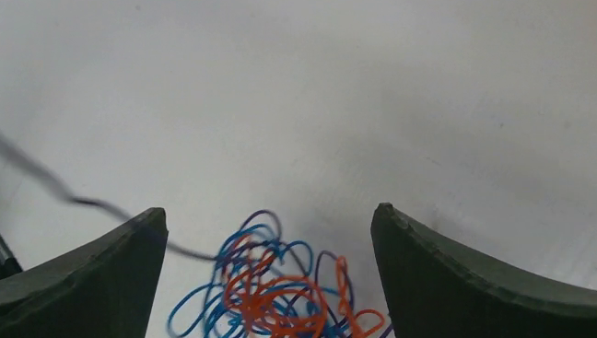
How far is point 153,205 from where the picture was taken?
301mm

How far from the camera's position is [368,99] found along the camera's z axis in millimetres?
242

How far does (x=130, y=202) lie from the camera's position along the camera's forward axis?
31.3 centimetres

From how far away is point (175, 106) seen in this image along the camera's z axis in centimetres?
30.9

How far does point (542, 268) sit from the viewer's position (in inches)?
7.56

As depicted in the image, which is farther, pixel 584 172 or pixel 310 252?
pixel 310 252

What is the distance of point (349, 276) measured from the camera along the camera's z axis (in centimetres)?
22.9

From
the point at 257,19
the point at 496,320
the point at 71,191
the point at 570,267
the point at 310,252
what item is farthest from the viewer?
the point at 71,191

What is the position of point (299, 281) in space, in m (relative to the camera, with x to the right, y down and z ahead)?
(0.000, 0.068, 0.241)

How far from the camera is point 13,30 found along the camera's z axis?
447 millimetres

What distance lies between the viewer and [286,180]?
25.6cm

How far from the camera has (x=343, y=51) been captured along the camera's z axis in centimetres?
25.4

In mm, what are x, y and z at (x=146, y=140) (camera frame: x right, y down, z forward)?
(-126, -24, 316)

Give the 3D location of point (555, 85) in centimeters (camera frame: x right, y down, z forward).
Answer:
(12.6, -4.1, 20.2)

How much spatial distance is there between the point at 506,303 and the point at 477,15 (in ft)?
0.655

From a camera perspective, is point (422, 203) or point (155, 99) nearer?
point (422, 203)

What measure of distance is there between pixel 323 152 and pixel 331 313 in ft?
0.313

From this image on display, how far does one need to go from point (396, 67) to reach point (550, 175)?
3.86 inches

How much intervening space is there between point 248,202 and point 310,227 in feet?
0.159

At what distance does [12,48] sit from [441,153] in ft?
1.605

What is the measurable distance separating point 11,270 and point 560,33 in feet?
1.543

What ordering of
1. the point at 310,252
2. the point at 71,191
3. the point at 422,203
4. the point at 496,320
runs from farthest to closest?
the point at 71,191 → the point at 310,252 → the point at 422,203 → the point at 496,320

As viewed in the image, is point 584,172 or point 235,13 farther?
point 235,13
